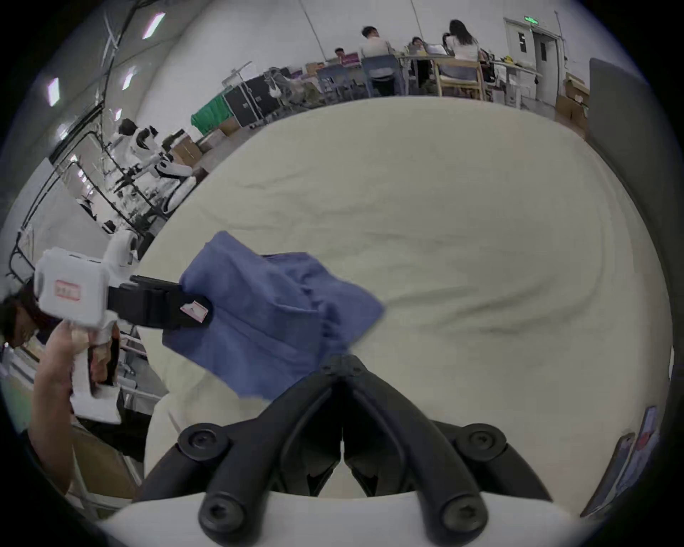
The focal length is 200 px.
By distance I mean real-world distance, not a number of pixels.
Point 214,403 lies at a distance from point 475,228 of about 0.491 m.
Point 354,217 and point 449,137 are 0.398 m apart.
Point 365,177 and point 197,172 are 2.481 m apart.
